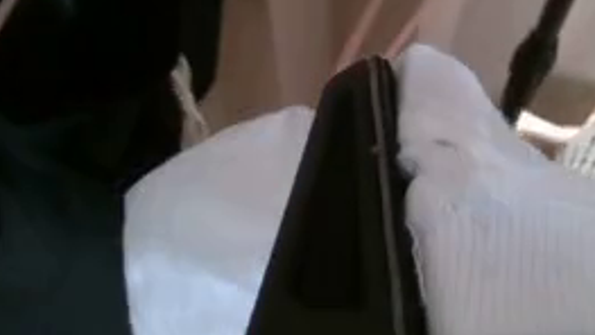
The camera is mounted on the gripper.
how far is the point at (265, 82) from the point at (340, 44) in real life
(Unit: cm) Tell me briefly.
=> About 13.1 centimeters.
What is the depth value of the point at (433, 16) in cm? Tell me briefly.
=> That's 100.8 centimeters.
Has the point at (64, 12) got more than 19 centimeters of space between it and the camera? True or false?
=> True
What's the depth of the point at (179, 84) in this frame in cm? Tell me briefly.
=> About 53.5 centimeters.
How much distance separates the camera from the point at (340, 44) in cm? Tell me briefly.
=> The depth is 108.7 centimeters.
The point at (28, 3) is how far from the camera in cm? Tell me briefly.
=> The point at (28, 3) sits about 43.5 centimeters away.
Tell me the distance from the viewpoint to the point at (265, 82). (Unit: cm) Tell me briefly.
=> Depth: 104.4 centimeters.
